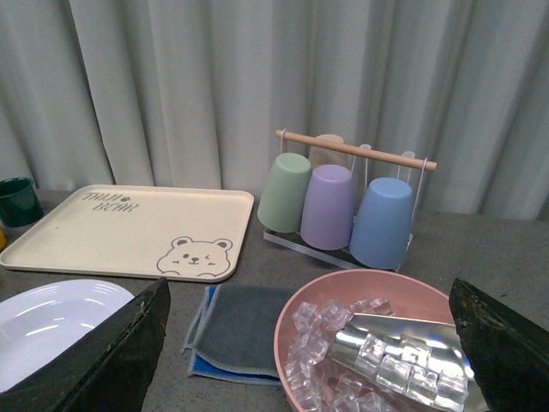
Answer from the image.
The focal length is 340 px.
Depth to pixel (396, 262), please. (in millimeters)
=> 457 mm
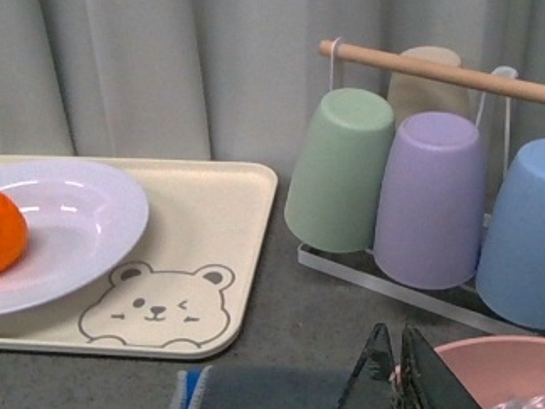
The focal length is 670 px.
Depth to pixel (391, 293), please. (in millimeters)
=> 536 mm
